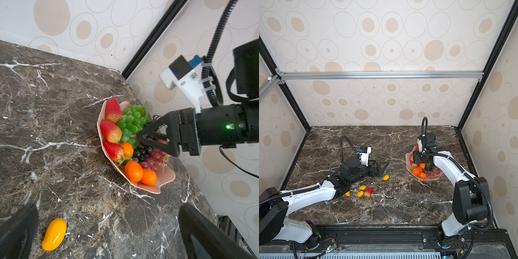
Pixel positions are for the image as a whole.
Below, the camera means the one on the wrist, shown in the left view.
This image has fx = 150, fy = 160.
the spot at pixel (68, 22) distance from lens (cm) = 43.2
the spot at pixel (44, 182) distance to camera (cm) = 23.6
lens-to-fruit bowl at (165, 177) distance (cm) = 38.3
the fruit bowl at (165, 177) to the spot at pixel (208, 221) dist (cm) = 31.1
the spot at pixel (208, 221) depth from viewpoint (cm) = 8.4
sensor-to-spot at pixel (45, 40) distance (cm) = 42.3
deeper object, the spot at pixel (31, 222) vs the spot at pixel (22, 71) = spot at pixel (22, 71)
